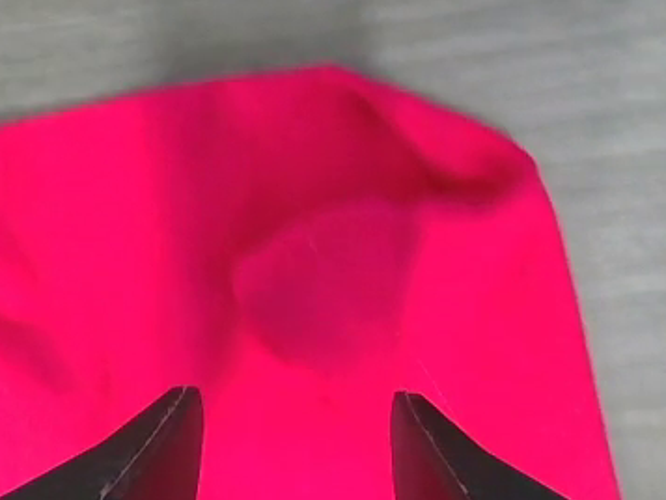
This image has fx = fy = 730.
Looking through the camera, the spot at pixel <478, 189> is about 16.3 cm away.
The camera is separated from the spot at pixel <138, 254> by 16.8 cm.
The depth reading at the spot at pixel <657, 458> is 18.2 cm.
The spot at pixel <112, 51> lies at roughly 15.7 cm from the camera.
